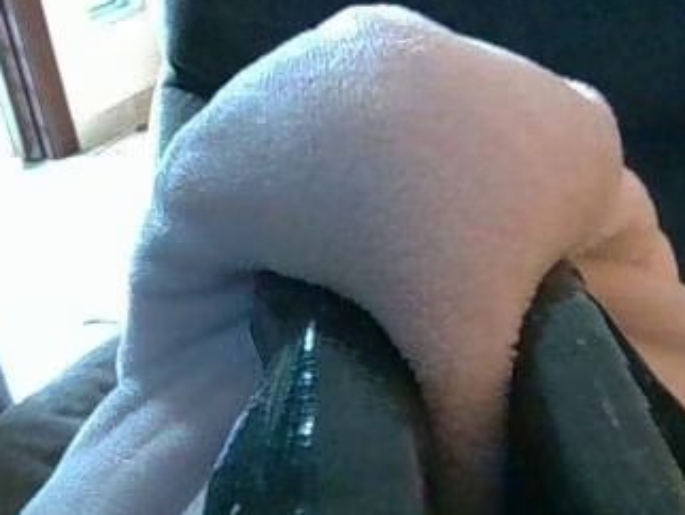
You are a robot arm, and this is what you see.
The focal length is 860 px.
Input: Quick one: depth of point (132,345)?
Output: 0.113 m
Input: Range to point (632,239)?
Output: 0.106 m
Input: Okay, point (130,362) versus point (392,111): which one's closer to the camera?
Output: point (392,111)
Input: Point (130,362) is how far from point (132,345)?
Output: 0.003 m
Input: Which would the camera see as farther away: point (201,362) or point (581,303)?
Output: point (201,362)
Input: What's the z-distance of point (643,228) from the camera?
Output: 0.111 m
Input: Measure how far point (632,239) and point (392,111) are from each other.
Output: 0.044 m
